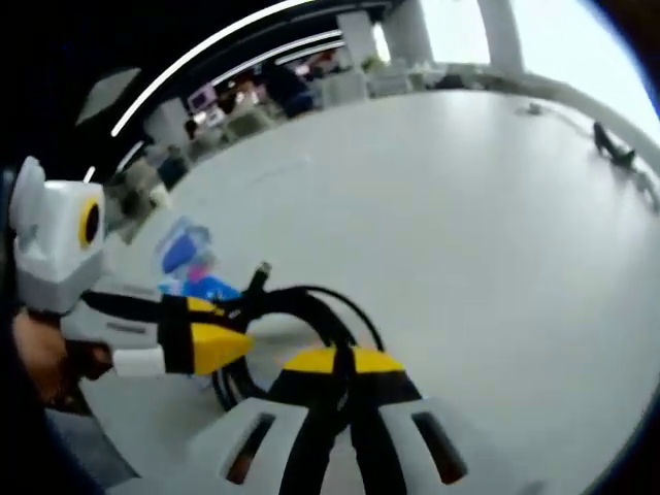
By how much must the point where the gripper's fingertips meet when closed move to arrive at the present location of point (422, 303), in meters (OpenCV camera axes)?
(0.051, -0.017, 0.026)

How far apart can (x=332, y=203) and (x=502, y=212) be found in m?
0.205

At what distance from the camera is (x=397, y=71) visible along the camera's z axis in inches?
82.28

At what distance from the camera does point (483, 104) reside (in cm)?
49.0

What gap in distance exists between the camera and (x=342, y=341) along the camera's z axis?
4.77 inches

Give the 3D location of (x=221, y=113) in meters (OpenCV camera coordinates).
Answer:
(-1.822, -2.124, 2.501)

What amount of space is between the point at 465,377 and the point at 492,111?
0.699 metres

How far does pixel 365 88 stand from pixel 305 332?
222.5 cm

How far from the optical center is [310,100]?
6.974 ft

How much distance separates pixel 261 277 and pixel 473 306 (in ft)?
0.519

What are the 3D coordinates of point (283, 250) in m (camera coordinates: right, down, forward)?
(-0.063, -0.002, 0.239)

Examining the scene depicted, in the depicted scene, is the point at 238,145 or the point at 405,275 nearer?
the point at 405,275

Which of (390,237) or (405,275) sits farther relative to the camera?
(390,237)

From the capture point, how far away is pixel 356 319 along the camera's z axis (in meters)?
0.161

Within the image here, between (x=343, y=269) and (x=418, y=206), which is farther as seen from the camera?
(x=418, y=206)

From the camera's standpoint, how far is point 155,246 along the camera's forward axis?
1.286 ft

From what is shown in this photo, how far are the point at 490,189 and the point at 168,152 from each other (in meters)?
3.827

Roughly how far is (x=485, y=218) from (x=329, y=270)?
0.553 ft

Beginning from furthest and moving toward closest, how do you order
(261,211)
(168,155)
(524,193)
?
(168,155) → (261,211) → (524,193)

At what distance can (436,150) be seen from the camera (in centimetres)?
30.9

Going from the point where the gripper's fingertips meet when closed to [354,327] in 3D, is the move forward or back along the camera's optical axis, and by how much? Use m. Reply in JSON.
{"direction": "forward", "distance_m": 0.029}

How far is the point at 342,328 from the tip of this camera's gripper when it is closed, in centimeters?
1.3

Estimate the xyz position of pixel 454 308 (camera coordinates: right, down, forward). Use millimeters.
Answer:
(84, 42, 142)

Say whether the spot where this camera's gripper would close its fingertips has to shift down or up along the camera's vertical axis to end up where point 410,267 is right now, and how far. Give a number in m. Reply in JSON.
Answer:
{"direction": "up", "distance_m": 0.042}

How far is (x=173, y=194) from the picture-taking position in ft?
2.282

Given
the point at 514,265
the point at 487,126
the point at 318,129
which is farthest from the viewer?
the point at 318,129

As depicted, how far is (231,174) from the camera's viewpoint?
51.8 cm
